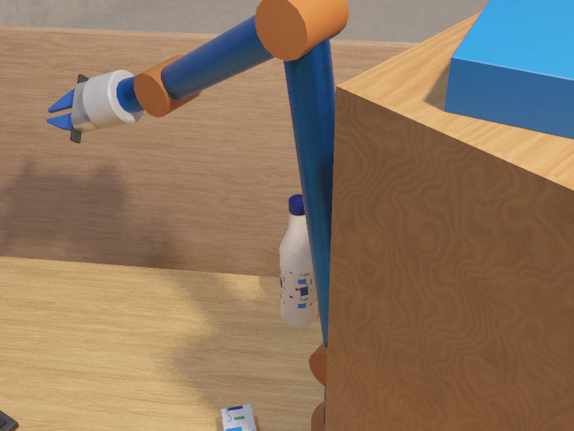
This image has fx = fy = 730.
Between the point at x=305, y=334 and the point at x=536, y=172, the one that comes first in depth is the point at x=536, y=172.
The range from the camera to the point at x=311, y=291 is 45 in.
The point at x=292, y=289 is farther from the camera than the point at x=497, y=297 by 24 in.
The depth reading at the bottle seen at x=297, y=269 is 43 in.
